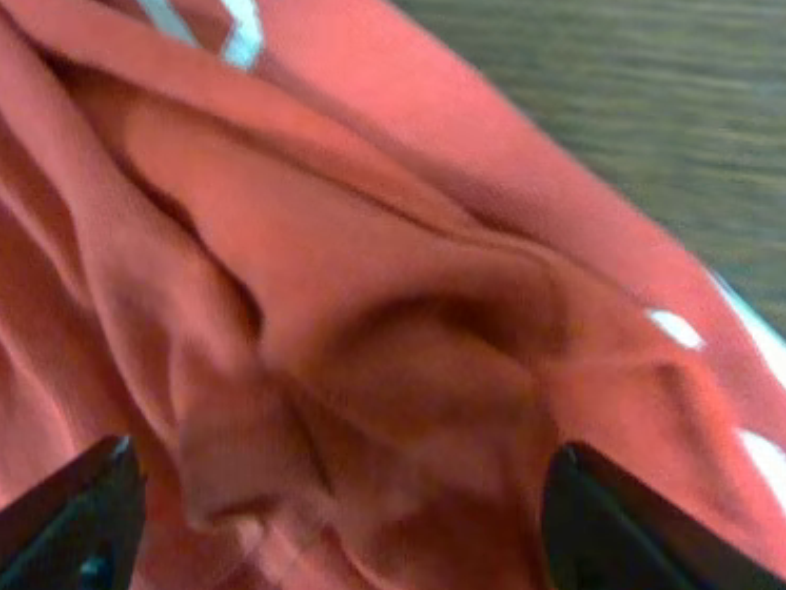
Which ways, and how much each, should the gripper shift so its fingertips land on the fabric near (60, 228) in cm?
left by 4.8 cm; up by 2.2 cm; forward by 3.2 cm
